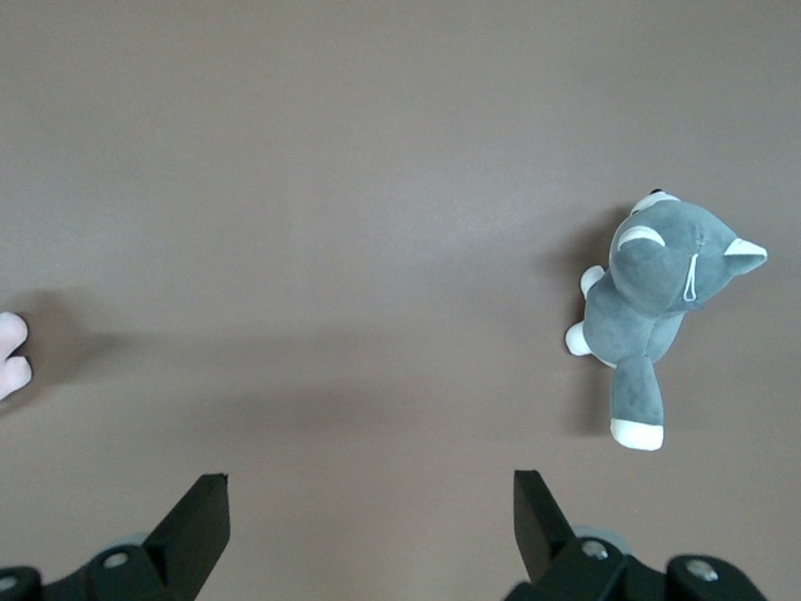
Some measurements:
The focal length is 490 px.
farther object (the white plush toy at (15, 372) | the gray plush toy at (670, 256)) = The white plush toy.
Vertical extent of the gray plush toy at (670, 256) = 0.153 m.
